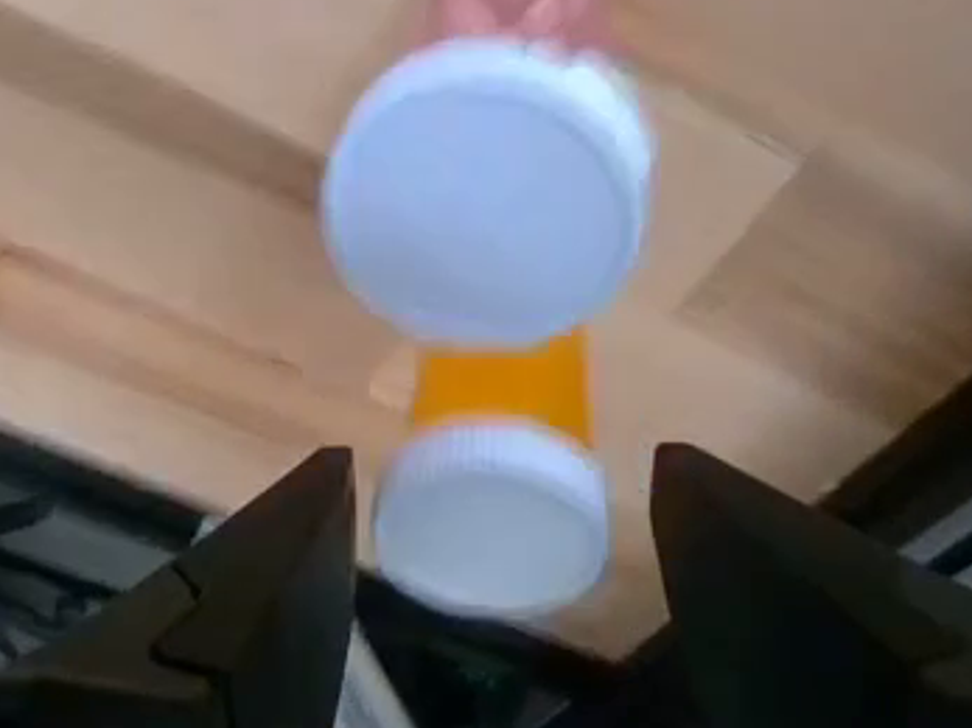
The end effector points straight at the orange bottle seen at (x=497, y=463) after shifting 4 mm to the left and 11 mm up.
